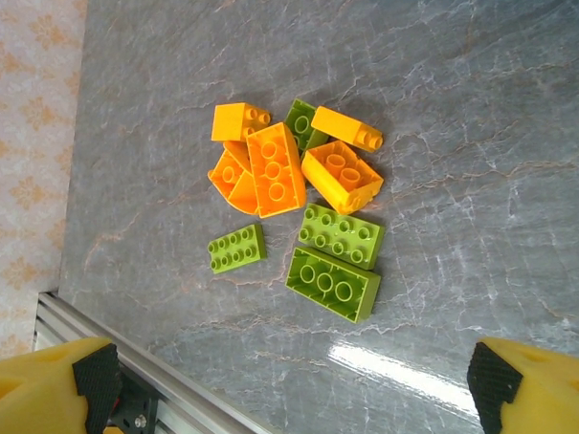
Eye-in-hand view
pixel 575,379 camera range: 6.9 centimeters.
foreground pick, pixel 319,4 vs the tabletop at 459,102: The tabletop at 459,102.
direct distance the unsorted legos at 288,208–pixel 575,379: 19.9 centimeters.
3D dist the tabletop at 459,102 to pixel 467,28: 4.7 centimeters.
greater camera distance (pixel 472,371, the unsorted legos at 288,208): The unsorted legos at 288,208.
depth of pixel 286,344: 30.7 centimeters.
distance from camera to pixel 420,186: 24.3 centimeters.
